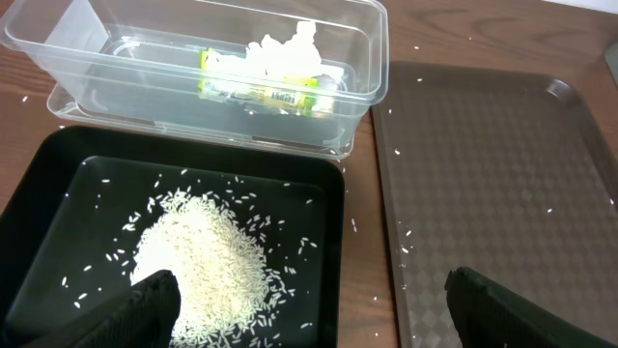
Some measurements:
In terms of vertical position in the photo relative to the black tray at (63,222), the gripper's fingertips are further down.
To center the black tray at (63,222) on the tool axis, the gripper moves 0.227 metres left and 0.093 metres down.
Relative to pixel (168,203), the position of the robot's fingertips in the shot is lower.
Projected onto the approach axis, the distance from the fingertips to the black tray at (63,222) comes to 0.165 metres.
